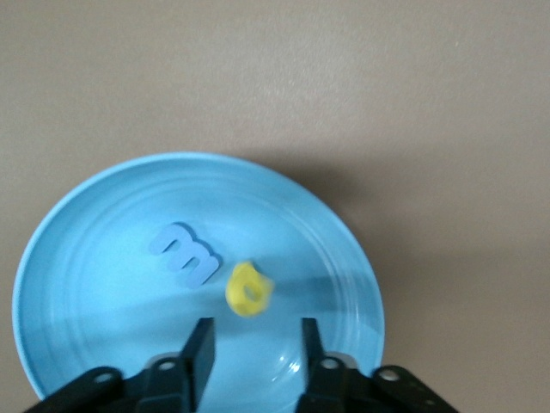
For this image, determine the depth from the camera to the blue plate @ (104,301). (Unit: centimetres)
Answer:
18.9
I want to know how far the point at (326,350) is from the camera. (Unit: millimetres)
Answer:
190
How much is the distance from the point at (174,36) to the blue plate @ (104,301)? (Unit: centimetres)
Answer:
14.9
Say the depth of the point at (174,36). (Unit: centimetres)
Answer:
16.7
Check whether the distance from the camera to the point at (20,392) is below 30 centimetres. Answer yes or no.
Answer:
yes
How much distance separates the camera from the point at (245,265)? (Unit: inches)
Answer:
7.2
